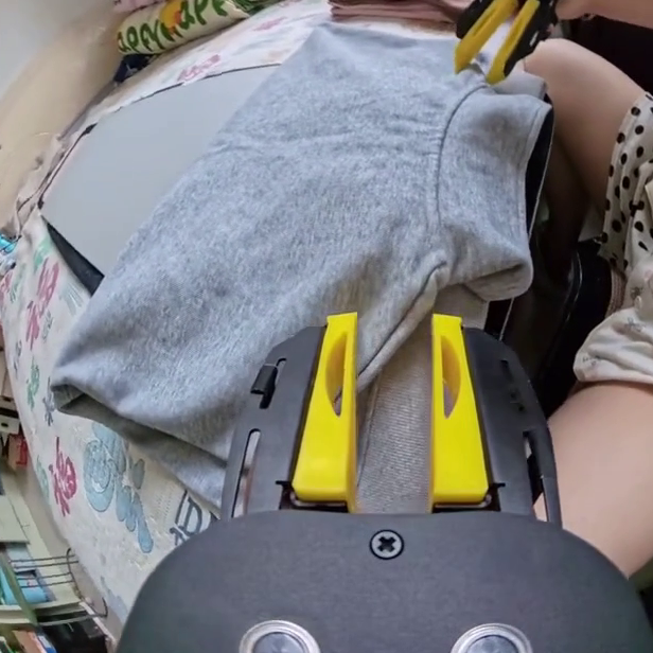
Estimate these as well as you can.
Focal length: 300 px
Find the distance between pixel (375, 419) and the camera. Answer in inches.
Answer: 7.1 inches
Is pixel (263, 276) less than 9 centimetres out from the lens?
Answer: Nope
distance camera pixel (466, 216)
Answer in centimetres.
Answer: 16.8 centimetres
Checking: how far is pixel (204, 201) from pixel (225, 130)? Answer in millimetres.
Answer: 132 millimetres
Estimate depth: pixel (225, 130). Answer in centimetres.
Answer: 32.4 centimetres
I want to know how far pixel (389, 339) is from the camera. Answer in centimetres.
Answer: 17.1 centimetres
